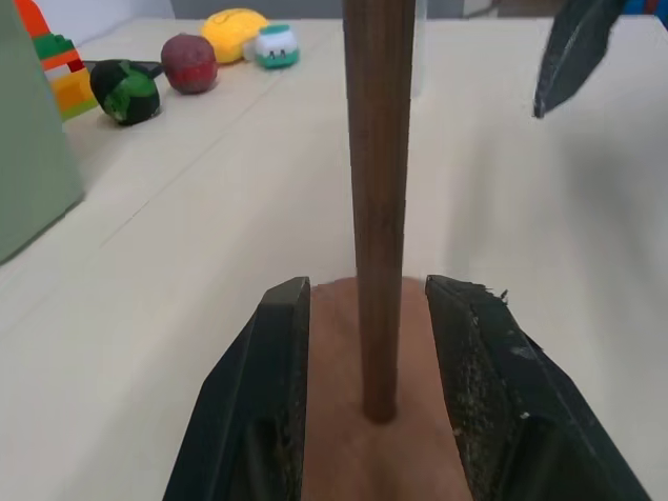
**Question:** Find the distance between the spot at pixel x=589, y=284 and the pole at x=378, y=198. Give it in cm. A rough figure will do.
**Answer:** 17 centimetres

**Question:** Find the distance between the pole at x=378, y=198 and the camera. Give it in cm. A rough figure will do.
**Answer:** 9 centimetres

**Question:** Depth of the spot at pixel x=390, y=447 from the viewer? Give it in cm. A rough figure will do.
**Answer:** 14 centimetres

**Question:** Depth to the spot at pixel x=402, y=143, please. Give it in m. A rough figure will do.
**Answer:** 0.08 metres

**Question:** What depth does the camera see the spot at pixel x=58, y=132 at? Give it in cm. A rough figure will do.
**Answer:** 28 centimetres

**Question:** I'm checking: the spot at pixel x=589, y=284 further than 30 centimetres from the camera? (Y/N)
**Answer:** N

